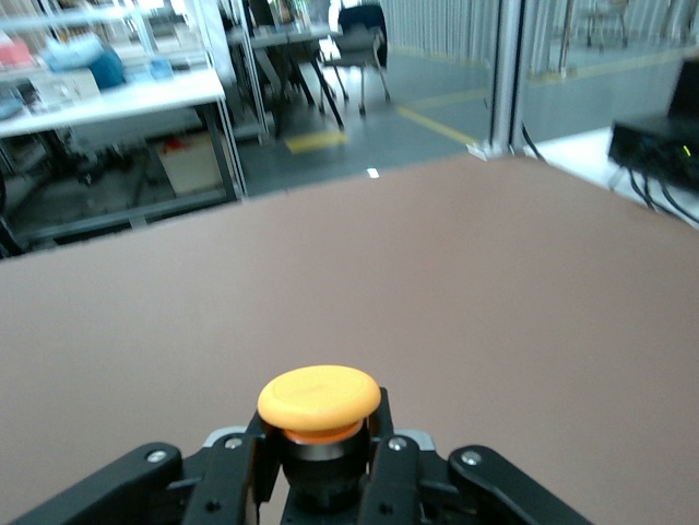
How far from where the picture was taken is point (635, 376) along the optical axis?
285mm

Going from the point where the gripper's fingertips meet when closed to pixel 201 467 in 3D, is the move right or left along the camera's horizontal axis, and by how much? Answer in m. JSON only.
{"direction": "left", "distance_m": 0.030}

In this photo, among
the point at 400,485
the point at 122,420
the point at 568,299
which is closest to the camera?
the point at 400,485

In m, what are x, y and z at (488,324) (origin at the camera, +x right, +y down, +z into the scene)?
(0.109, 0.046, 0.341)

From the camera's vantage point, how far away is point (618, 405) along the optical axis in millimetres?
269

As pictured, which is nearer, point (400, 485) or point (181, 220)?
point (400, 485)

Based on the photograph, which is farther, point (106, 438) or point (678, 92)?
point (678, 92)

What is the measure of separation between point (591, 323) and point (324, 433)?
0.946 feet

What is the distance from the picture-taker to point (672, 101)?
22.00 inches

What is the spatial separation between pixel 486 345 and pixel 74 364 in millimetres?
335

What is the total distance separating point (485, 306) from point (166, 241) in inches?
14.72

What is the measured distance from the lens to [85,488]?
9.8 centimetres

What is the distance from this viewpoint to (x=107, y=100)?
163.0 centimetres

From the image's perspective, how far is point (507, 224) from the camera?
1.521 feet

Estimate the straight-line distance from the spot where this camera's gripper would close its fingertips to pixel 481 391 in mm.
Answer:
161

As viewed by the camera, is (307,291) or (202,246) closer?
(307,291)

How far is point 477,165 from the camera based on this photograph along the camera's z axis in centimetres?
58.7

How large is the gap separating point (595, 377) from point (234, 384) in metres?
0.257

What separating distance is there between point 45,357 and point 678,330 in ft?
1.677

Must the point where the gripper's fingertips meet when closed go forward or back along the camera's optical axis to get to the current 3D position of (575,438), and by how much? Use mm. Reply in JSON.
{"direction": "forward", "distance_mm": 90}

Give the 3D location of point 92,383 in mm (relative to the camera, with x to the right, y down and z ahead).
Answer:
(-204, 91, 329)

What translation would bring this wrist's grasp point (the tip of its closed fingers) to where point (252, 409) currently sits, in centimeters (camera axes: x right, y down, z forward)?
(-6.0, 3.7, 13.1)

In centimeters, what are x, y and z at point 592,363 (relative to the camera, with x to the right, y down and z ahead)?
(17.0, 6.8, 29.9)

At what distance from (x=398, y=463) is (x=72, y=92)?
2.001m

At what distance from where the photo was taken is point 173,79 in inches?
73.65

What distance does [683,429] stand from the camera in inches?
9.92

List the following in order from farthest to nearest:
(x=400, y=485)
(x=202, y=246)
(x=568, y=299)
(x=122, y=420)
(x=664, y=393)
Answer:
(x=202, y=246) > (x=568, y=299) > (x=122, y=420) > (x=664, y=393) > (x=400, y=485)
